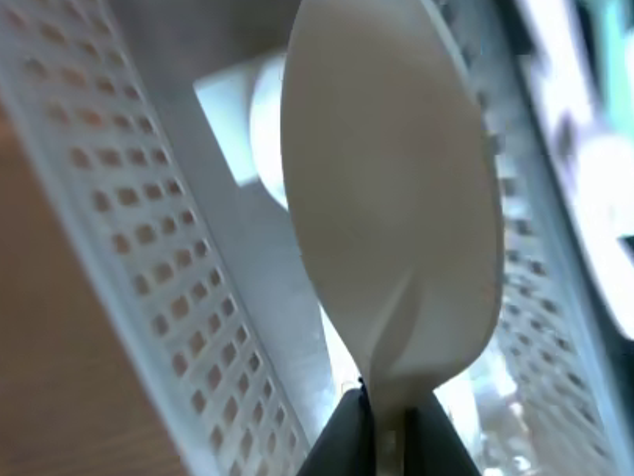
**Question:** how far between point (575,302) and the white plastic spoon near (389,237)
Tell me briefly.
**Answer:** Close to 8.7 centimeters.

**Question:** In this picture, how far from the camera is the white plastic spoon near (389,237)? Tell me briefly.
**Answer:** I'd estimate 8.6 centimeters.

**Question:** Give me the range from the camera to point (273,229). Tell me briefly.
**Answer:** About 23.0 centimeters from the camera.

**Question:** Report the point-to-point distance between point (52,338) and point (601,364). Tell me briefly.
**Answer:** It comes to 22.7 centimeters.

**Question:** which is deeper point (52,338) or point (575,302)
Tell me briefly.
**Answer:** That's point (52,338).

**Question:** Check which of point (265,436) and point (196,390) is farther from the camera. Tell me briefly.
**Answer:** Point (265,436), it's more distant.

